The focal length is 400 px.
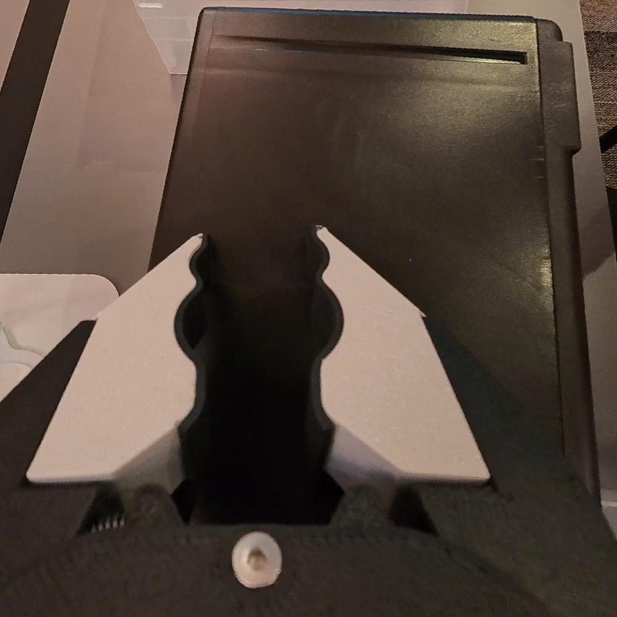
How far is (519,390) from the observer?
148 mm

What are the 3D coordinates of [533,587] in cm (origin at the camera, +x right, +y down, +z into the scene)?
(2.6, 3.3, 5.6)

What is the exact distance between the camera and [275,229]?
15.1cm

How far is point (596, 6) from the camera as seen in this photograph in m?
1.321

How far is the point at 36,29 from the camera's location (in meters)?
0.397

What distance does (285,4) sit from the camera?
315 mm

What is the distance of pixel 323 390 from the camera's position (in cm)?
7.8

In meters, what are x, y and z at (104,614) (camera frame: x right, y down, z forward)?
(-0.023, 0.033, 0.045)

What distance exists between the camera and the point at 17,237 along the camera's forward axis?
355mm

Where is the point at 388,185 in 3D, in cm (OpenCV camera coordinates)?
(2.9, -4.9, 15.8)

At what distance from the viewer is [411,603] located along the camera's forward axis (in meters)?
0.050

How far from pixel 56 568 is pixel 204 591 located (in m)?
0.018

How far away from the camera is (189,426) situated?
7.0 cm
